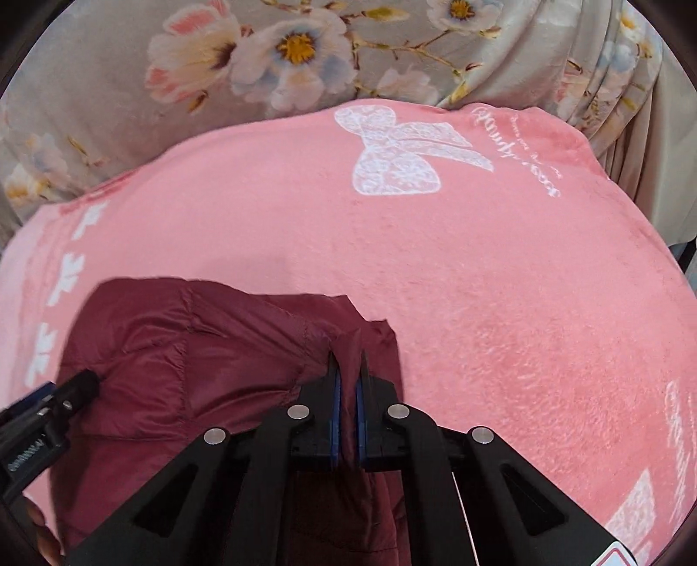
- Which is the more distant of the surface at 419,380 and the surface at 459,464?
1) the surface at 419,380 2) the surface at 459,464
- 1
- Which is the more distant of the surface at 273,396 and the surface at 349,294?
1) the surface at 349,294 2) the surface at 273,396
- 1
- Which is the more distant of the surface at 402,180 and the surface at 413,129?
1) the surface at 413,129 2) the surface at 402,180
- 1
